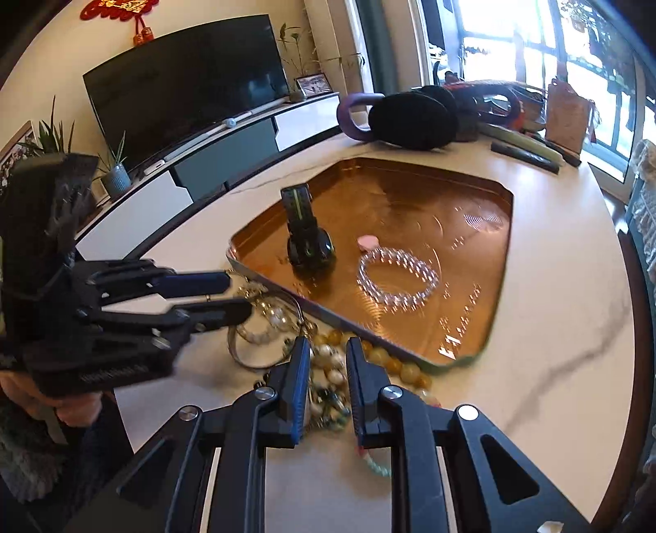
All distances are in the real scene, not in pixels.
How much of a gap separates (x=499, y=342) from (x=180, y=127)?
1413 millimetres

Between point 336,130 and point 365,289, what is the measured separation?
5.571 ft

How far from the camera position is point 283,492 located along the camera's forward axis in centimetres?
10.7

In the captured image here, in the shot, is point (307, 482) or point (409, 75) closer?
point (307, 482)

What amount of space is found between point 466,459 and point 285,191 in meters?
0.208

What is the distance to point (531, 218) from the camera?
22.1cm

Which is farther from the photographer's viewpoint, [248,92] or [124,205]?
[248,92]

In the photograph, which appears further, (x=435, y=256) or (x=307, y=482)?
(x=435, y=256)

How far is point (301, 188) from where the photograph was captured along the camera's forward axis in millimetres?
200

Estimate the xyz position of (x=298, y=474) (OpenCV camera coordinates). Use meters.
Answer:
(-0.016, 0.114, 0.114)

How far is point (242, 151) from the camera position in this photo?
1128mm

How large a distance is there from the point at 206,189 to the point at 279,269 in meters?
1.098

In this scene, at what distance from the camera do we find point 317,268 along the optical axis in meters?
0.221

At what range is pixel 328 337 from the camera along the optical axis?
0.169m

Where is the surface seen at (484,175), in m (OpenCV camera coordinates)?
(0.235, -0.155, 0.299)

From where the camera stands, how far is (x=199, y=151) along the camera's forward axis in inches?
37.81

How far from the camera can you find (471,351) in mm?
144

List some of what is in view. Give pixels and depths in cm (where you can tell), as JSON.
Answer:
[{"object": "purple handle", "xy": [346, 117], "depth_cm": 39.7}, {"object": "clear bead bracelet", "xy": [397, 274]}, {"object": "TV", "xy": [185, 99], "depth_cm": 87.0}, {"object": "copper tray", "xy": [471, 287], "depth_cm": 17.8}]
